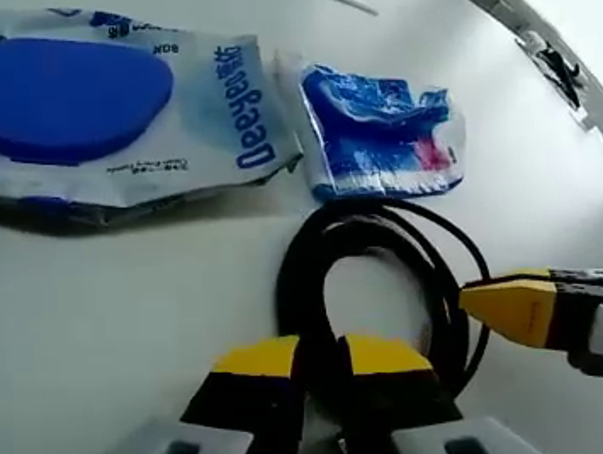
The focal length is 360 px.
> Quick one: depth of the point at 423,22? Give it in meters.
0.45
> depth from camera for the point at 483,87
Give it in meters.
0.42
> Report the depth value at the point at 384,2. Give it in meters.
0.41
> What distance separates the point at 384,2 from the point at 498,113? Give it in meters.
0.22
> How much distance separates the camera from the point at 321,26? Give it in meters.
0.28
